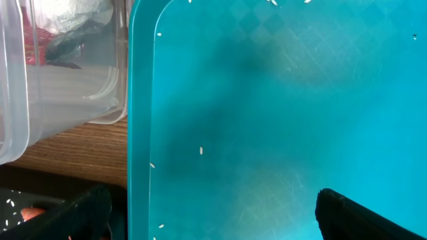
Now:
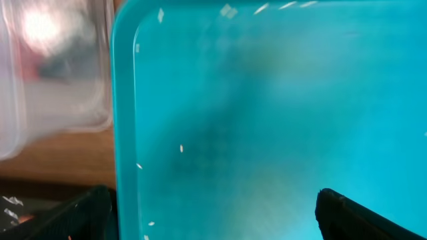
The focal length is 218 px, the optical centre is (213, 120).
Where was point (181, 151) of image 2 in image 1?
[200, 153]
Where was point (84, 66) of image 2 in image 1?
[97, 50]
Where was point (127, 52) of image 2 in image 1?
[147, 38]
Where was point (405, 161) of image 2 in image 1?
out of view
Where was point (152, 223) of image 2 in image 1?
[162, 226]
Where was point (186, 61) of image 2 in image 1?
[214, 53]
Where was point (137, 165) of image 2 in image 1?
[150, 163]
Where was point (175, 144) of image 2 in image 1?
[194, 145]
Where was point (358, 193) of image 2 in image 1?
[397, 217]
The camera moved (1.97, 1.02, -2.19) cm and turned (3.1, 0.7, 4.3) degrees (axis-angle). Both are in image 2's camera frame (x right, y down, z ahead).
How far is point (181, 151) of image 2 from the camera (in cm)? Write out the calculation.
Match in image 1: (200, 153)
Lens distortion: small
Corrected for the turn = (200, 153) rotated by (-3.1, -0.7, -4.3) degrees = (200, 166)
Parallax in x = 200 − 181 = 19 px
Pixels from centre = 200 − 213 = -13 px
Depth = (focal length × move right − pixels from centre × move ahead) ÷ parallax = (218 × 1.97 − (-13) × (-2.19)) ÷ 19 = (429.46 − 28.47) ÷ 19 = 400.99 ÷ 19 = 21.1 cm
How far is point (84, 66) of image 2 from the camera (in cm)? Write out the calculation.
Match in image 1: (97, 50)
Lens distortion: small
Corrected for the turn = (97, 50) rotated by (-3.1, -0.7, -4.3) degrees = (91, 71)
Parallax in x = 91 − 84 = 7 px, too small to triangulate
Depth by eye ≈ 21.9 cm
